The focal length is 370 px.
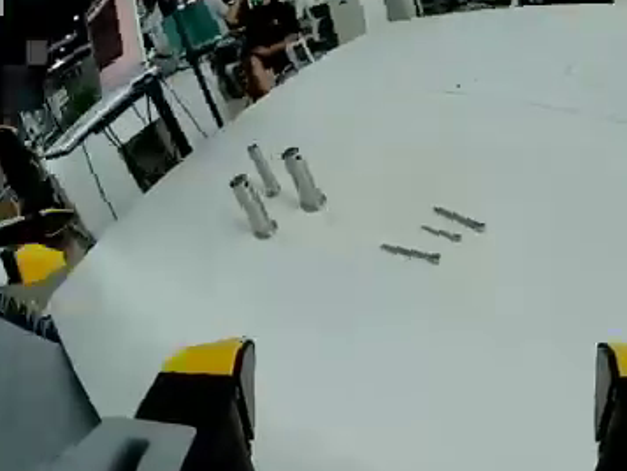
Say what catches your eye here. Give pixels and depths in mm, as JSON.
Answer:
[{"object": "cotter pins", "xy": [443, 236], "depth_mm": 298}]

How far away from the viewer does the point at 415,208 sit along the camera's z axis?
13.07 inches

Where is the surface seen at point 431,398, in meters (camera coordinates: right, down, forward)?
(0.066, 0.103, 0.207)

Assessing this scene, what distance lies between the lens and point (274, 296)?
0.986 ft

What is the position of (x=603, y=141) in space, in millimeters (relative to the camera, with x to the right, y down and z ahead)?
(333, -103, 326)

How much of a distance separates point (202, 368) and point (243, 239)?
0.23 meters

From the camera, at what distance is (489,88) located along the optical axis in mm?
478

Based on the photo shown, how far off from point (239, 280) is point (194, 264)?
6.1 cm

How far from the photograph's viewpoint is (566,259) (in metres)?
0.24

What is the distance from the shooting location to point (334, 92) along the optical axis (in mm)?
575

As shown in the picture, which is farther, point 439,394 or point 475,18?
point 475,18

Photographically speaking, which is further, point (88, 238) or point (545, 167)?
point (88, 238)

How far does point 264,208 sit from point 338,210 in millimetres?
71

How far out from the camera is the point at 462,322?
0.24m

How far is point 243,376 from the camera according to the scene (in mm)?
136

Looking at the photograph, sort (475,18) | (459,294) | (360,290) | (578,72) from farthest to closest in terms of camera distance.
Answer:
(475,18)
(578,72)
(360,290)
(459,294)

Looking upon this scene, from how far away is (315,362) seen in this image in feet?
0.81
